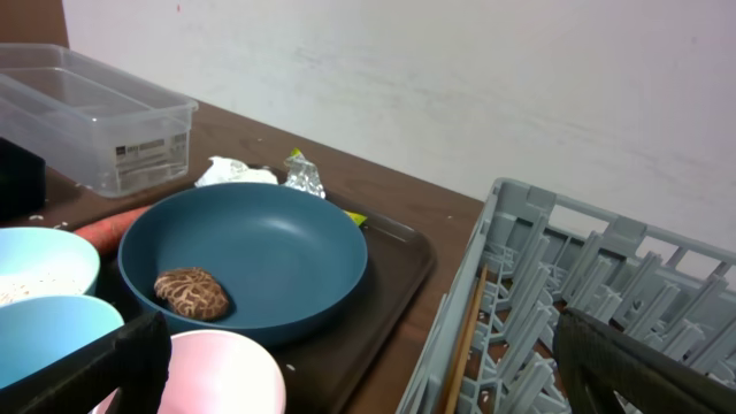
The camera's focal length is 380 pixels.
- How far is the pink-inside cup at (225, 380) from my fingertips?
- 0.113m.
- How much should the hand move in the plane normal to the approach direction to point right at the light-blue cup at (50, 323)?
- 0.163m left / 0.064m down.
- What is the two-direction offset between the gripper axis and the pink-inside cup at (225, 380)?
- 0.065m left / 0.076m down.
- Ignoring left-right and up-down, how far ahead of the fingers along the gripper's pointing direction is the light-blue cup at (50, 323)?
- 0.075m.
